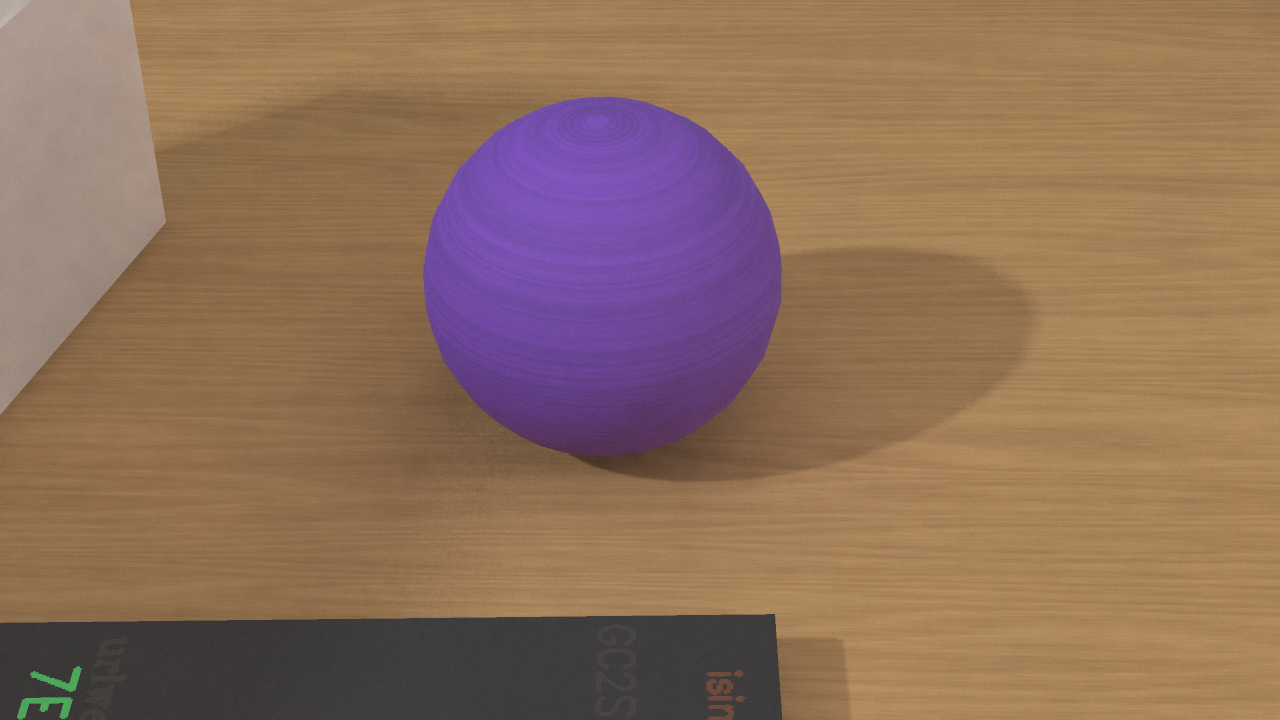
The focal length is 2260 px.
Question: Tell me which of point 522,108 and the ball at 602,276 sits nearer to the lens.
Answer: ball at 602,276

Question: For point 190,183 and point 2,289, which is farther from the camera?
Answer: point 190,183

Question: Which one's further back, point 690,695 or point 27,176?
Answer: point 27,176

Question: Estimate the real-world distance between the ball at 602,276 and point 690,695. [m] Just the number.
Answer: 0.074

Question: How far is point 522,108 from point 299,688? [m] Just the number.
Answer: 0.211

